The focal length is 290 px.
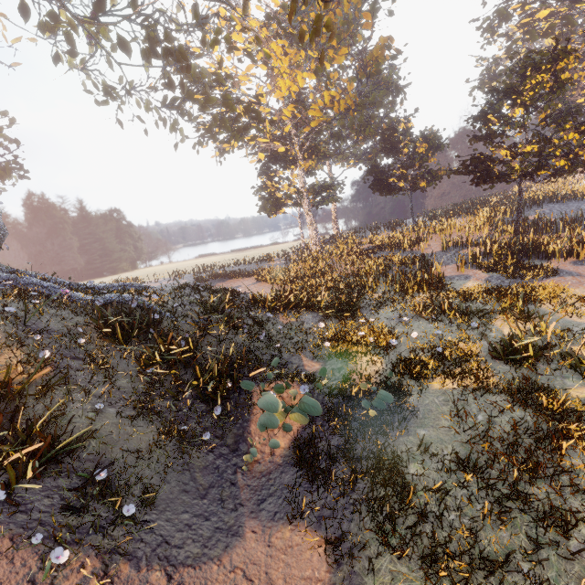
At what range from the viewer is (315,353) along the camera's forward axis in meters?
11.7

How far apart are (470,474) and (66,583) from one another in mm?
7115

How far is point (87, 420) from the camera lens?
6.67 meters

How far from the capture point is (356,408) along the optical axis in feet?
26.7

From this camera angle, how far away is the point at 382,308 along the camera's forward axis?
1477cm

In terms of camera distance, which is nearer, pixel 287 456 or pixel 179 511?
pixel 179 511

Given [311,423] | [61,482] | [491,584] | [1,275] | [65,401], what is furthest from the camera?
[1,275]

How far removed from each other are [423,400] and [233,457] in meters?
5.45

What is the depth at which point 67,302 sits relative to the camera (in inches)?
404

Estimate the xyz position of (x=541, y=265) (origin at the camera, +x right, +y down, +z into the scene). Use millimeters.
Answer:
(14091, -1525, 16547)

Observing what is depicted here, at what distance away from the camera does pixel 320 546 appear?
5582mm

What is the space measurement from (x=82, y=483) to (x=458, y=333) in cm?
1137

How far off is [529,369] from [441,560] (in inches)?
241

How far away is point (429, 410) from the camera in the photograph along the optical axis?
7.94 meters

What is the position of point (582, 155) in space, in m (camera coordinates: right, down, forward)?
(17.97, -8.46, 18.11)

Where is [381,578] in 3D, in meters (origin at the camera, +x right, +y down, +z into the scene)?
(1.51, 4.85, 4.96)

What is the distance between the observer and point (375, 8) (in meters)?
28.3

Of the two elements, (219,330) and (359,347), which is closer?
(219,330)

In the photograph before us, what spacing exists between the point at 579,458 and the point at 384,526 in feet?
13.6

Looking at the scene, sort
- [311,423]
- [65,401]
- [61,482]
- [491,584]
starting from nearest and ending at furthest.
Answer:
[491,584]
[61,482]
[65,401]
[311,423]

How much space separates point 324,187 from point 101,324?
28.4m

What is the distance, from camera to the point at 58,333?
8812mm
